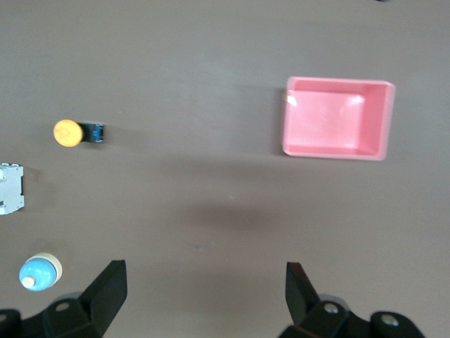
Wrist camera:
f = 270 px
> For the quickest grab of the pink box near (336, 117), should the gripper parked at the right or left edge of the picture be used?
right
> A hand reaching in from which edge of the photo is more likely to knock the yellow button near (67, 132), right or left?
left
